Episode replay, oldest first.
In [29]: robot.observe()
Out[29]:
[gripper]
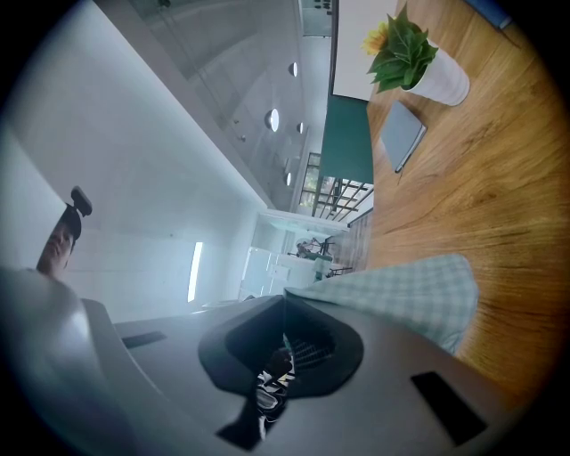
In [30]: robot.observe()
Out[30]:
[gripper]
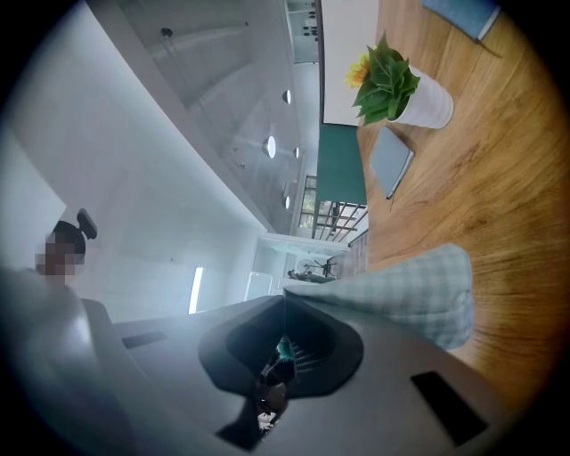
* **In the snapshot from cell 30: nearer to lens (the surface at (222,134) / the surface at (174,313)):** the surface at (174,313)
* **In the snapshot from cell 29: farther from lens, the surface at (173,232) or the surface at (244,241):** the surface at (244,241)
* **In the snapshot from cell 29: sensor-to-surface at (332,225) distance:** 296 centimeters
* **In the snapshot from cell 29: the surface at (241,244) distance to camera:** 330 centimeters
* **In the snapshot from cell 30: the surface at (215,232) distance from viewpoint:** 304 centimeters
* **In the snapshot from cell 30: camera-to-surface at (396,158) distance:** 27 centimeters
